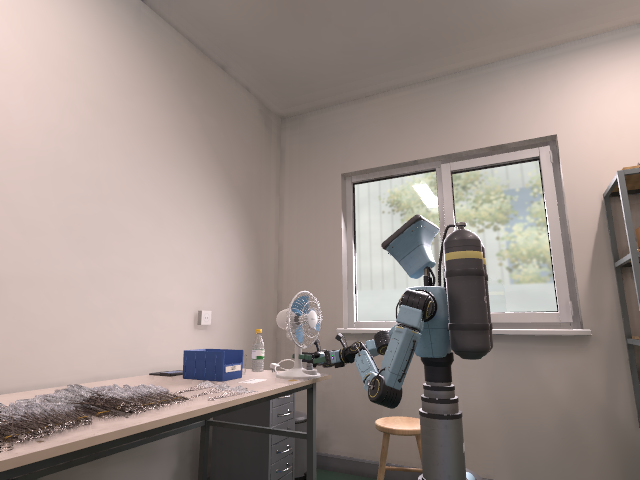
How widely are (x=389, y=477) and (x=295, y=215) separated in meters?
1.929

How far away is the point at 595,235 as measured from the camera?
2236 mm

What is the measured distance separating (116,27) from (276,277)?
1900 mm

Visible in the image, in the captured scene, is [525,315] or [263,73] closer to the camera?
[525,315]

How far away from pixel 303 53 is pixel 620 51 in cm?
191.4

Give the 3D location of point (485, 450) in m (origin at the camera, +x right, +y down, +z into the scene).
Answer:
(0.955, 1.215, 2.281)

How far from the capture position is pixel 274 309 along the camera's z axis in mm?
3053

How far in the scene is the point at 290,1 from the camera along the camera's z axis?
7.137 feet

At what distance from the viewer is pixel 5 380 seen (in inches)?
56.64

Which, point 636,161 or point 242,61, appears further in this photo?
point 242,61

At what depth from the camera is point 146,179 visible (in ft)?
6.844

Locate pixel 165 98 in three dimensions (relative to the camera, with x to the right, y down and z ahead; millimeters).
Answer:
(-883, -809, 2259)

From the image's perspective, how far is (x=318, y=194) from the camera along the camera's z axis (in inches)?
122.49

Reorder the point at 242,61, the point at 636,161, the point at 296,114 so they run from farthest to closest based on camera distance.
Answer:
the point at 296,114, the point at 242,61, the point at 636,161

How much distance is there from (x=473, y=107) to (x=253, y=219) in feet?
5.653

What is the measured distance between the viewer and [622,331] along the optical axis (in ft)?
6.894

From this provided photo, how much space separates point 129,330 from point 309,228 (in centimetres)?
154.0

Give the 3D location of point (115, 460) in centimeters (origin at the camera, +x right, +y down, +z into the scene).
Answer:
(-92.4, 99.6, 178.5)

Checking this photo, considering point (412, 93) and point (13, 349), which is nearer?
point (13, 349)

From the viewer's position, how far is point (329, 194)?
3066 mm

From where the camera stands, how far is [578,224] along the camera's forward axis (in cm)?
228.3

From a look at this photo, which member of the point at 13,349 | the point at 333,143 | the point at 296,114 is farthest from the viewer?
the point at 296,114

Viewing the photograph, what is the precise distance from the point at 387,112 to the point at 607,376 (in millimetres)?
2153
